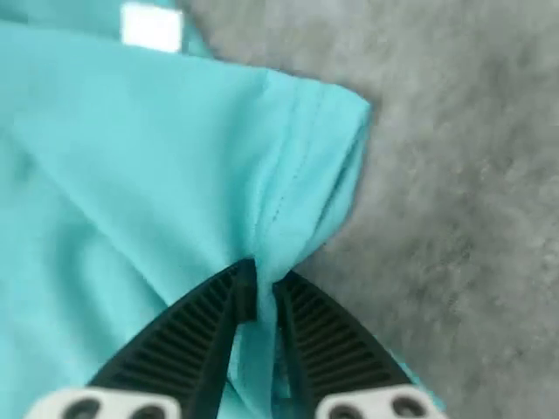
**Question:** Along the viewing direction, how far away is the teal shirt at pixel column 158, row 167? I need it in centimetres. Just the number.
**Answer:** 11.7

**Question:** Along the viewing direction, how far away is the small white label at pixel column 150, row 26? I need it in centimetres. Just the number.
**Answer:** 11.0

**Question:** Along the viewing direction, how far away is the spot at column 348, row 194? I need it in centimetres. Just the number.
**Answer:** 12.0

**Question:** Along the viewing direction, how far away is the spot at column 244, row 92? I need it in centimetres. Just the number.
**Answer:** 11.3

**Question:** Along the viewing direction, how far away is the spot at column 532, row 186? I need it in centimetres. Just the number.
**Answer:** 13.1

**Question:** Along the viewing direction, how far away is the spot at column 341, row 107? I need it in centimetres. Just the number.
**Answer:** 11.5

